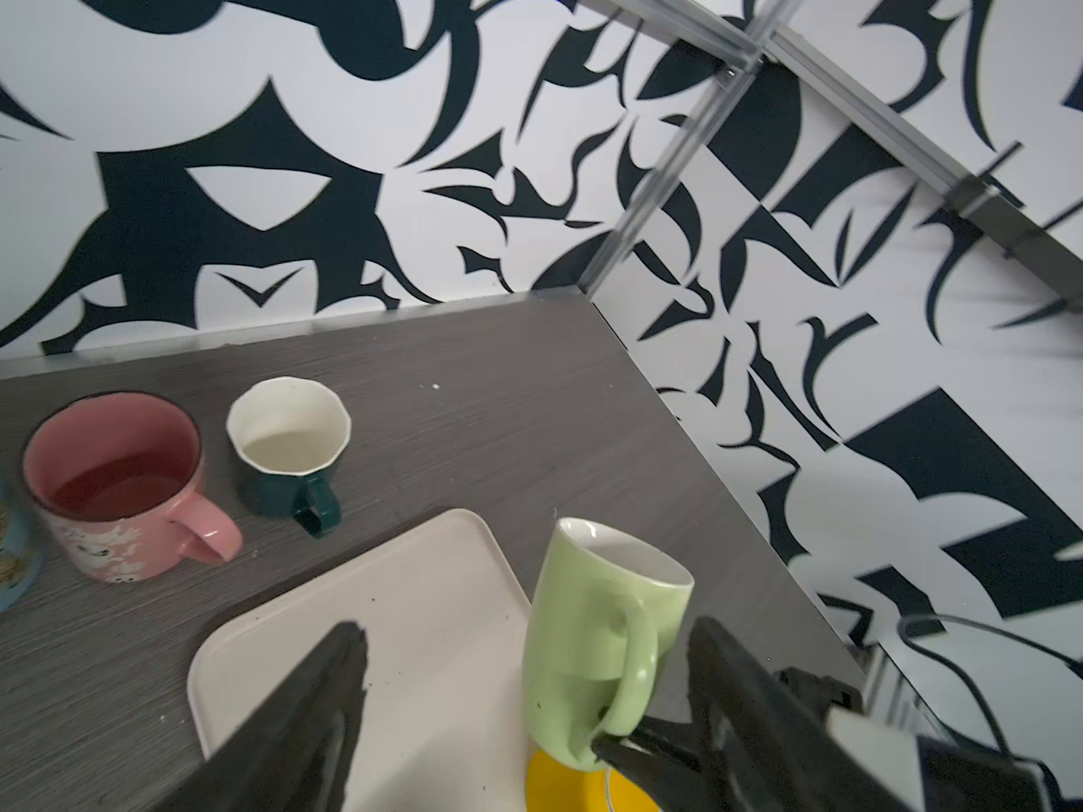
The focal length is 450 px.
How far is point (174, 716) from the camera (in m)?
0.32
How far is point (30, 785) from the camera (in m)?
0.27
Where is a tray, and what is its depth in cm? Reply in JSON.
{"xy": [435, 599], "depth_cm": 43.5}
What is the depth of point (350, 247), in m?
0.53
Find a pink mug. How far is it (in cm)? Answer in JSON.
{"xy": [115, 452], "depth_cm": 32.7}
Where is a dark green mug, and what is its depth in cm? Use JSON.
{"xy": [286, 421], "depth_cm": 38.0}
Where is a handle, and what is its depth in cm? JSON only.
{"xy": [214, 545], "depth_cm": 29.3}
